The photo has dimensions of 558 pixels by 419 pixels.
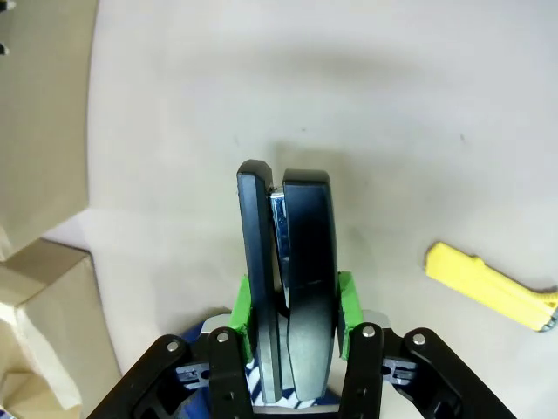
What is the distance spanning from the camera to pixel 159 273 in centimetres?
21.0

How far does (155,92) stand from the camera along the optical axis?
166 millimetres

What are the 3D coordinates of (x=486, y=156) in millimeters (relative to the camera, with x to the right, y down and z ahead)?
(121, -35, 154)

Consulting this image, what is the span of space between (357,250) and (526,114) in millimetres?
136

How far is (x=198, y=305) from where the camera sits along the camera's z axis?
0.216 m

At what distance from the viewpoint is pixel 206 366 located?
0.100 m

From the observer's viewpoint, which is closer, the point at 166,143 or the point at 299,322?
the point at 299,322

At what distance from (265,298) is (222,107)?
0.104 m

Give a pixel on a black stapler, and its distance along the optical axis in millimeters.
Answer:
(288,261), 124 millimeters

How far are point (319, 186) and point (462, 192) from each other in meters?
0.105

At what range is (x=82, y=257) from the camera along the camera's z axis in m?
0.207

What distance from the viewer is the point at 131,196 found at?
192mm

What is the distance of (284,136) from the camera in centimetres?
16.7

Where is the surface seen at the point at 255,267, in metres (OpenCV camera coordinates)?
(-0.009, 0.019, 0.123)

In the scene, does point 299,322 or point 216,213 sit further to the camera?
point 216,213

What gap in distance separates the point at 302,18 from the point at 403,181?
10.3 cm

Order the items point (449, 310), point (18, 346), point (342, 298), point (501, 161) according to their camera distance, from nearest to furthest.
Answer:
point (342, 298) < point (501, 161) < point (449, 310) < point (18, 346)

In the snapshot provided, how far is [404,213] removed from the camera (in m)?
0.174
